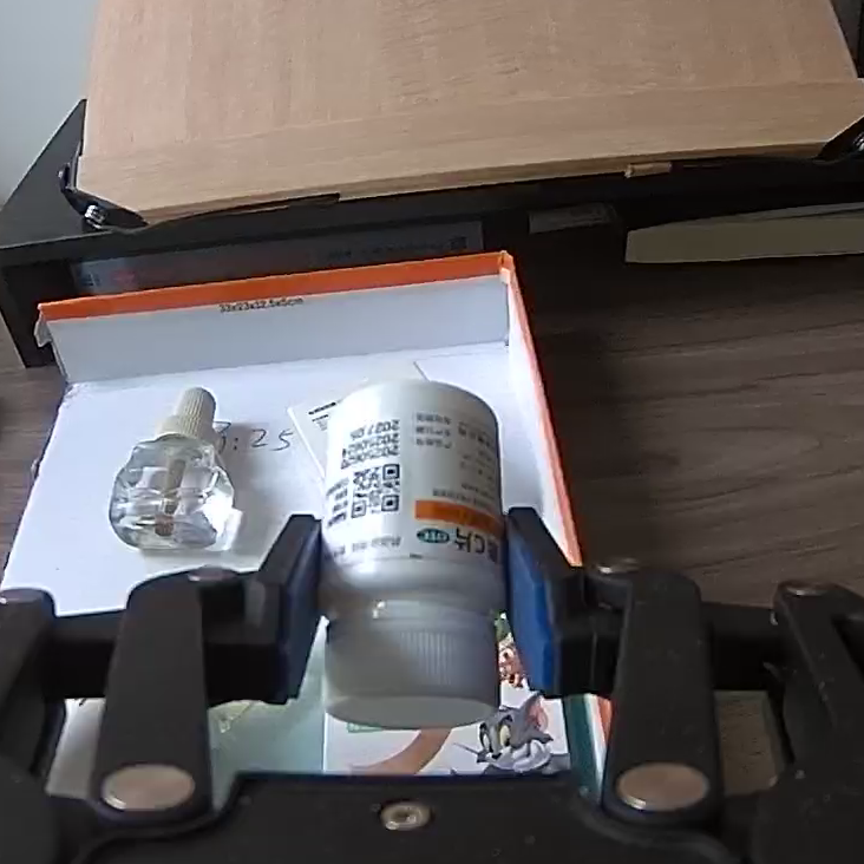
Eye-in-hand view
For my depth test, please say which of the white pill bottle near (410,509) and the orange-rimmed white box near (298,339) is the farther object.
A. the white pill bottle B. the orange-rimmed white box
B
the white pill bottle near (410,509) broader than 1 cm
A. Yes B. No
A
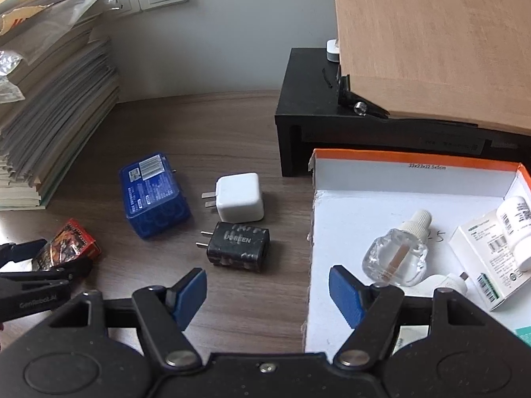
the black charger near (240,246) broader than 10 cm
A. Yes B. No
B
